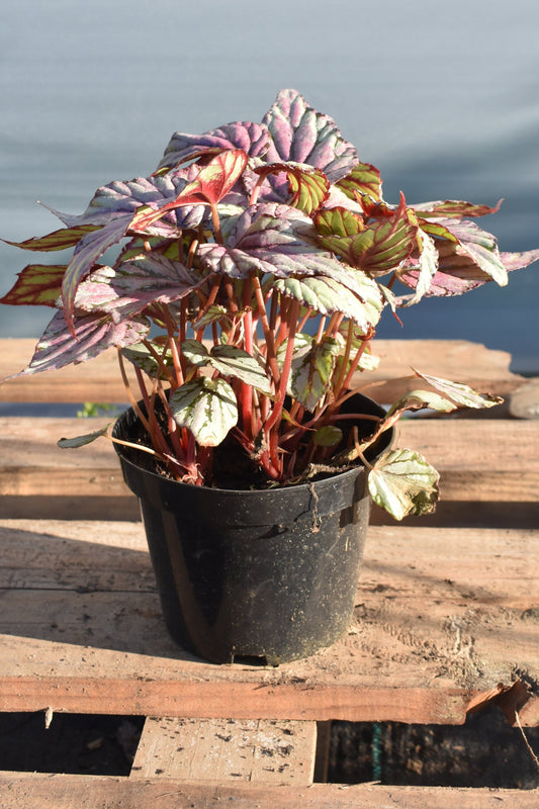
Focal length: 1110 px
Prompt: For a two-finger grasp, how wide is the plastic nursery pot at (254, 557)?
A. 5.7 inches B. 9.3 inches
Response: A

